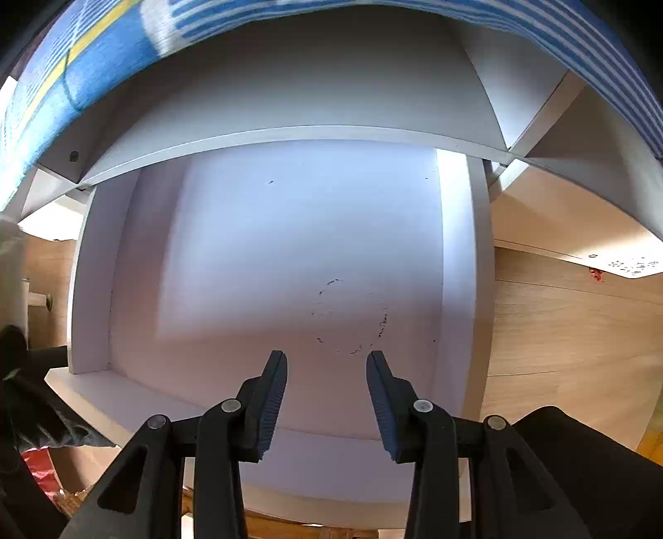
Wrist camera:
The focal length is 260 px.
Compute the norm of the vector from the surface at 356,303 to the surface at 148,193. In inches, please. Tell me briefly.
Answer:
Just about 12.2 in.
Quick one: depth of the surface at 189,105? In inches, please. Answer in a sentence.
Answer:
That's 6.9 in.
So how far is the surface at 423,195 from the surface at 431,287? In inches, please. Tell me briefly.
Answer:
Just about 3.7 in.
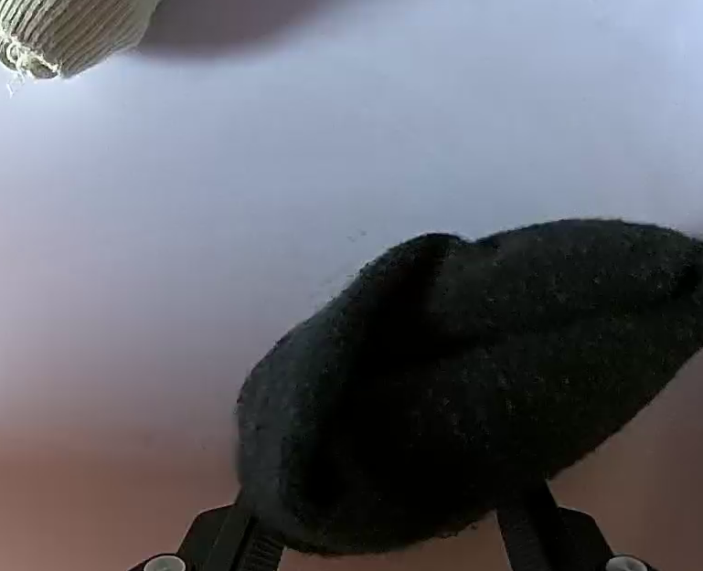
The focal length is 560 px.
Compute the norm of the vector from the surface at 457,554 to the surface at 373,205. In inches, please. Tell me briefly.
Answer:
Just about 3.5 in.
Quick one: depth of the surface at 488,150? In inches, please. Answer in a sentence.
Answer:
That's 5.0 in.
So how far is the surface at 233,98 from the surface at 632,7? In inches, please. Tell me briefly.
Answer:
Just about 4.3 in.
